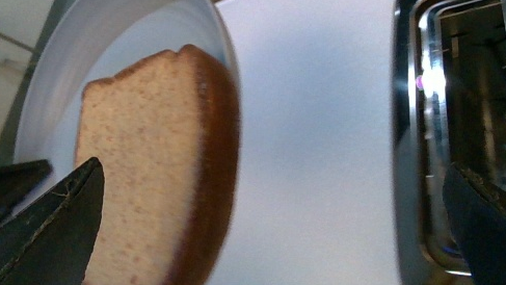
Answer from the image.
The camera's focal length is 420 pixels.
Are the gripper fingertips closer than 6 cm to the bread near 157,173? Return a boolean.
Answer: false
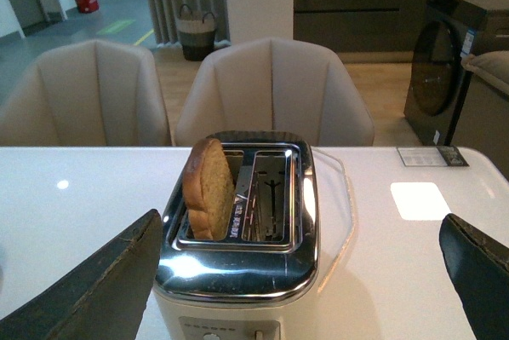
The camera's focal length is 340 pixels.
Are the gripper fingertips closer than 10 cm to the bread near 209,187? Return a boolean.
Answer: false
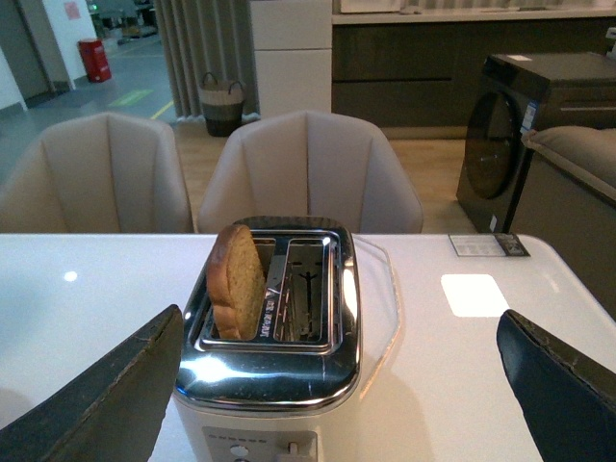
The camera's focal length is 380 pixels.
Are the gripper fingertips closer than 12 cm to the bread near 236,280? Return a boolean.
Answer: false
